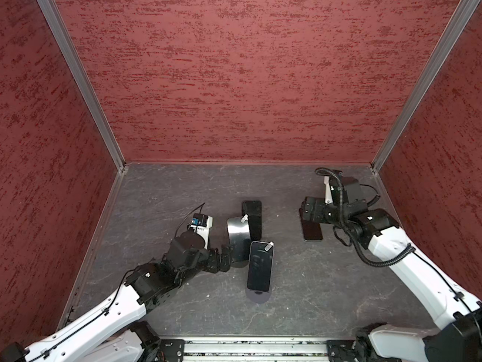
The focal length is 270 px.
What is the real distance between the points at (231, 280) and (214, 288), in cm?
6.3
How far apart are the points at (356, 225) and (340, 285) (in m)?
0.419
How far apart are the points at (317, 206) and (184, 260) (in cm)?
38.5
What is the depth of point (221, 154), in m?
1.231
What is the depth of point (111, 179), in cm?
120.9
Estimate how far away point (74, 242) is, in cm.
93.5
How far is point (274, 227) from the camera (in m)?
1.028
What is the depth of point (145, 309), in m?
0.516
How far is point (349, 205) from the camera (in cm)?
60.2
